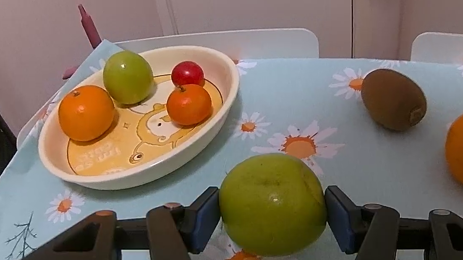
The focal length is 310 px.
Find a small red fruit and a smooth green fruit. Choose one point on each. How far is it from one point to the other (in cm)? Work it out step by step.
Small red fruit: at (187, 72), depth ~ 29.6 cm
Smooth green fruit: at (271, 198), depth ~ 12.4 cm
Difference across the image ~ 11.6 cm
Depth difference = 29.6 - 12.4 = 17.2 cm
Straight-line distance = sqrt(difference across the image**2 + depth difference**2) = sqrt(11.6**2 + 17.2**2) = 20.7 cm
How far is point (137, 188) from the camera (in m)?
0.221
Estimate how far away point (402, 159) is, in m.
0.217
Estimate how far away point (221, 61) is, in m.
0.296
